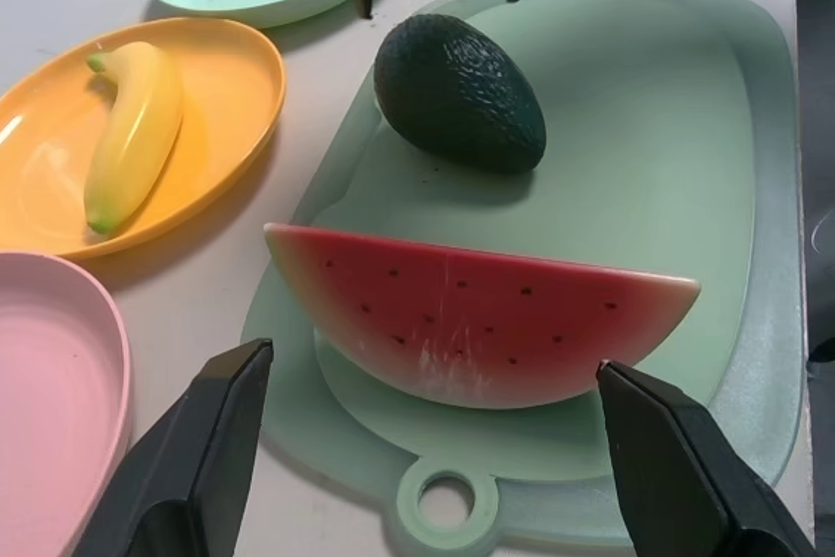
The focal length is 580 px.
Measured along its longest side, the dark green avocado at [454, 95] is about 9.0 cm.
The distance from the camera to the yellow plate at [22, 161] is 35.6 cm.
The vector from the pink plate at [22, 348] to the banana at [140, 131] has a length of 12.7 cm.
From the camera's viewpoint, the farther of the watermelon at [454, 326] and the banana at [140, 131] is the banana.
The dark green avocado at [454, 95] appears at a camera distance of 25.9 cm.
